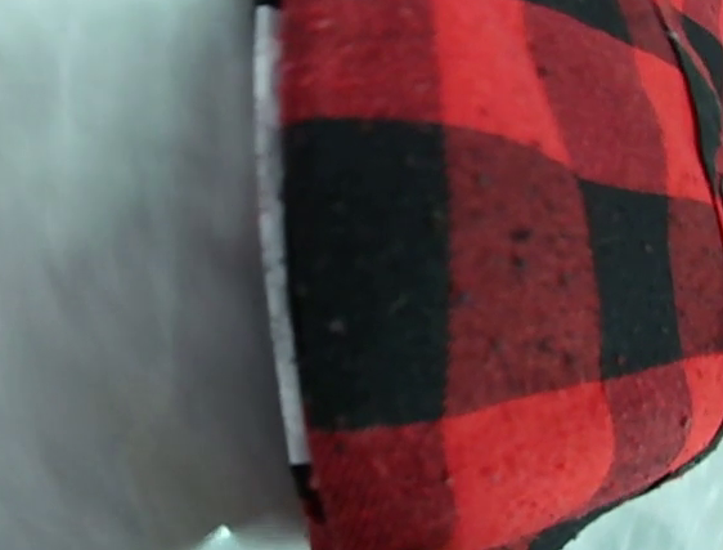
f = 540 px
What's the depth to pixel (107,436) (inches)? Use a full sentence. Along the camera's viewing axis, pixel (107,436) is 3 inches out.
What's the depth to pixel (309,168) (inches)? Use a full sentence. Along the camera's viewing axis, pixel (309,168) is 3 inches out.
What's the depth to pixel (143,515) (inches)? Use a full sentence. Along the camera's viewing axis, pixel (143,515) is 4 inches out.
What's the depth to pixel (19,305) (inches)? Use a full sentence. Along the camera's viewing axis, pixel (19,305) is 3 inches out.
